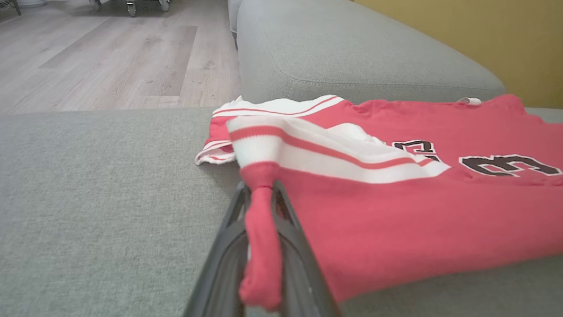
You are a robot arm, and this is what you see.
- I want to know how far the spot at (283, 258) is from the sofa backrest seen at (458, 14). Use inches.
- 39.4 in
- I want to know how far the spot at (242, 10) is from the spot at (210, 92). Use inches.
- 15.2 in
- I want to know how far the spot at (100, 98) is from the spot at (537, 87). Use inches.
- 54.0 in
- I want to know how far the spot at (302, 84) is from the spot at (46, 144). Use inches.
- 15.8 in
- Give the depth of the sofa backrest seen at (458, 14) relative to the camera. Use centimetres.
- 79.5 cm
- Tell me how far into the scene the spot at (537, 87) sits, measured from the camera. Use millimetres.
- 605 mm
